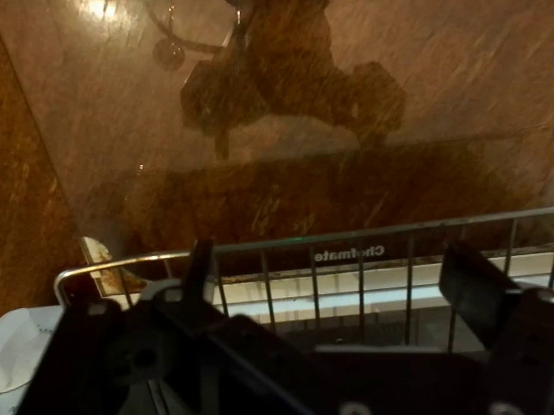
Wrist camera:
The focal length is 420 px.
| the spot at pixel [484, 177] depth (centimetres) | 25 |
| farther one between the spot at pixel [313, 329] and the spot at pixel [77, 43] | spot at pixel [313, 329] |
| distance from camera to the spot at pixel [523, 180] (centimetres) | 25 |
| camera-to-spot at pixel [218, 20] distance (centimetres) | 20 |
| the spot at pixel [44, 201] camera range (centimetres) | 24 |
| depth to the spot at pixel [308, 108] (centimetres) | 22 |
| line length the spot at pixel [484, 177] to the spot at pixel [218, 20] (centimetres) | 17 |
